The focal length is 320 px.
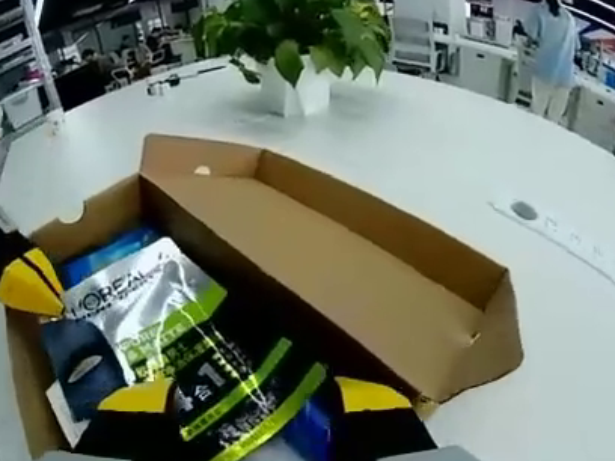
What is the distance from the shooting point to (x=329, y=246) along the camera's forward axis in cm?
24.1

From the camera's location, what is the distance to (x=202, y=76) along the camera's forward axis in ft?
3.63

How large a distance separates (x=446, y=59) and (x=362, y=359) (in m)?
3.56

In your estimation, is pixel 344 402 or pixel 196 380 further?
pixel 196 380

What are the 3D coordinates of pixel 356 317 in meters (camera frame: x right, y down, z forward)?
(0.025, 0.042, 0.151)

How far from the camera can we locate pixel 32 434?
0.08 m

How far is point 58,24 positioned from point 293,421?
7.00 metres

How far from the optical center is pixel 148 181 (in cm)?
25.3

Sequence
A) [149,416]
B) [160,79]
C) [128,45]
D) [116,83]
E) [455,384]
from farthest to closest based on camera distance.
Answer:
[128,45] → [116,83] → [160,79] → [455,384] → [149,416]

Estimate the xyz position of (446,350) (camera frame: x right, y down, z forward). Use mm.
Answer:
(76, 61, 148)

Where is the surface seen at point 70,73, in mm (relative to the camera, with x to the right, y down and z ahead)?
(-1806, -1307, 1769)

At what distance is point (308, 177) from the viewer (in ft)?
1.08

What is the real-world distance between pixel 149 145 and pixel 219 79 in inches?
34.54

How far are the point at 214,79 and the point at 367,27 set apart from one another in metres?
0.73

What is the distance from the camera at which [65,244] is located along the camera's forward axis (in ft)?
0.75

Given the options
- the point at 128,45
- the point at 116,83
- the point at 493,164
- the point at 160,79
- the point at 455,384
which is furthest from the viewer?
the point at 128,45

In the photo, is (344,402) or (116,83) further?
(116,83)

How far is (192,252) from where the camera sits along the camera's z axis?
22.9cm

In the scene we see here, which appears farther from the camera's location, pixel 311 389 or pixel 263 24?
pixel 263 24

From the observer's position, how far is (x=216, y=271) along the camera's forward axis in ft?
0.69

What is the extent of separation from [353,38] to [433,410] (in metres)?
0.52

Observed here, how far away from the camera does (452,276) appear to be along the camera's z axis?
0.24m

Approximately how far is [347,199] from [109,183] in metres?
0.40
